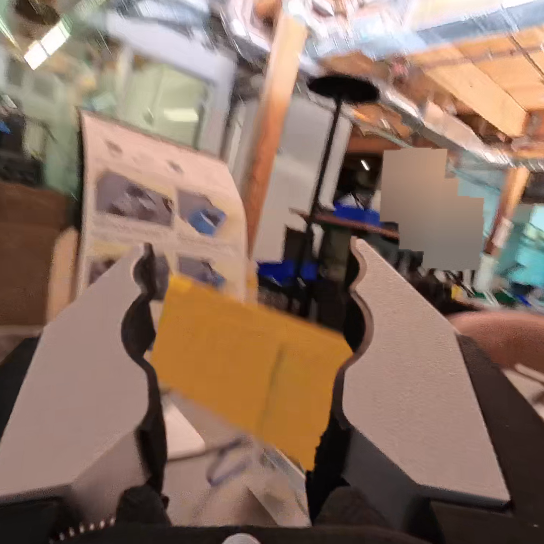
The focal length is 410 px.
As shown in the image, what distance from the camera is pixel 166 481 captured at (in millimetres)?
587

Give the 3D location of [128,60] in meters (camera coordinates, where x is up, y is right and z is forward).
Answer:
(1.979, -1.369, 3.781)

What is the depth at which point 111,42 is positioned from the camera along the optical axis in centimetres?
393.6

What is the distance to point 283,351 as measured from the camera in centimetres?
33.0

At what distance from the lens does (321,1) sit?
315.7 centimetres

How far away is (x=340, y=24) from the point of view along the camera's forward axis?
3076mm

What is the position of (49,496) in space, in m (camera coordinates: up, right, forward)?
(-0.034, -0.034, 0.059)

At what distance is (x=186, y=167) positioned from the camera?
0.72 meters

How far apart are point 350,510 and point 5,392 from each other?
65mm

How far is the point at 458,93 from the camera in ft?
16.32

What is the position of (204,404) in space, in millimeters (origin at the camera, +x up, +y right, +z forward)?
(-120, -62, 359)

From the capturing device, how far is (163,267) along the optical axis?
61.7cm

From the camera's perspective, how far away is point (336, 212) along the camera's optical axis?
289.4cm
